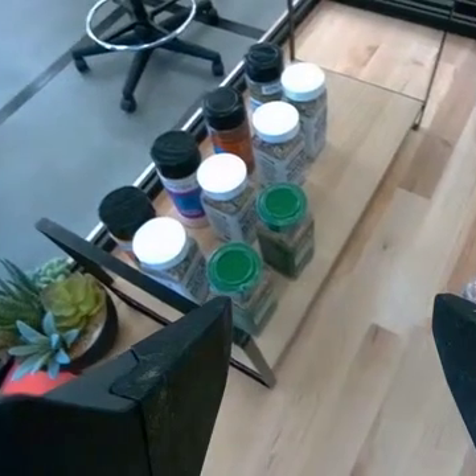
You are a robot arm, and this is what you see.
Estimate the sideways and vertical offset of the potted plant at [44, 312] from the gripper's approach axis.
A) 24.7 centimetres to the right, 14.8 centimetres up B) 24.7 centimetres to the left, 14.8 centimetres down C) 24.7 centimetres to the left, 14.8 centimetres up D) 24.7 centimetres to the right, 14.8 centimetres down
B)
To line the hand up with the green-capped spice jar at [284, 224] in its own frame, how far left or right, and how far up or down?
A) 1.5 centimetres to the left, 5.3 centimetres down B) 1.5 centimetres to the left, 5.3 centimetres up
A)
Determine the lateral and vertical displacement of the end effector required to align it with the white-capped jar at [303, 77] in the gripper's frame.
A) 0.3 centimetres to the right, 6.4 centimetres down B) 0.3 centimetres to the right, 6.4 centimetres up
B)
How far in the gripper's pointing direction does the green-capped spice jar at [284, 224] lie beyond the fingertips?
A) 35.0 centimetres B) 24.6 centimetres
B)
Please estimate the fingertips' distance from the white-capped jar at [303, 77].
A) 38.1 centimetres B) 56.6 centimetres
A)
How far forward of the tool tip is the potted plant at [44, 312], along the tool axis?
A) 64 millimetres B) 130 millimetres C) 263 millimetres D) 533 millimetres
C)
